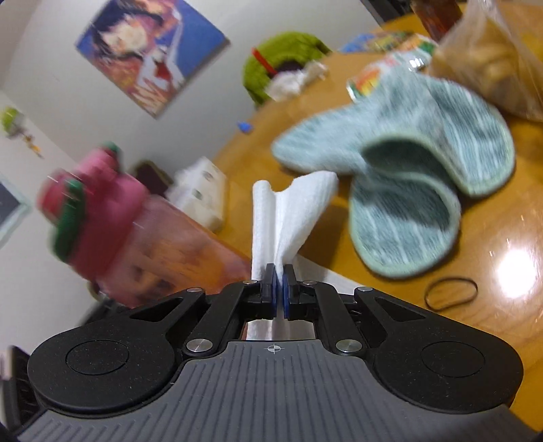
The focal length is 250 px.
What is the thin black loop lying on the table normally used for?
Tying back hair
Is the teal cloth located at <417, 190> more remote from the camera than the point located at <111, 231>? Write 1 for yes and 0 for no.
1
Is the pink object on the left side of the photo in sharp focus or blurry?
The pink object on the left is blurry.
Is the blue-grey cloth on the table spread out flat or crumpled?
The cloth is crumpled, with loose folds.
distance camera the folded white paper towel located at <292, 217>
15.5 centimeters
